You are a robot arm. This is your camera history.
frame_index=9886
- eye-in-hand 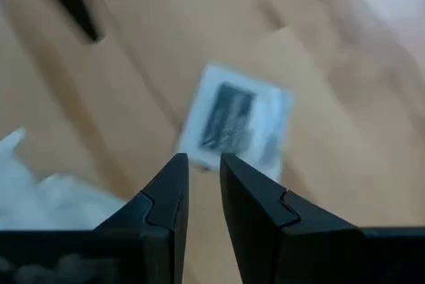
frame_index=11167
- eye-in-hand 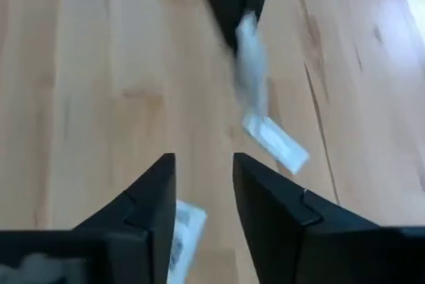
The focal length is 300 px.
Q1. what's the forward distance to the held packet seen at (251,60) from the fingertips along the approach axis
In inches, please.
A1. 2.2

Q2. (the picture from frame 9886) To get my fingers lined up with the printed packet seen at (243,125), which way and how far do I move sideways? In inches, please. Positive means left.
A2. -0.8

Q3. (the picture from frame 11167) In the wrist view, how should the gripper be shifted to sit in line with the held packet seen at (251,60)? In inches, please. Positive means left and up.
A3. (-0.9, 1.2)

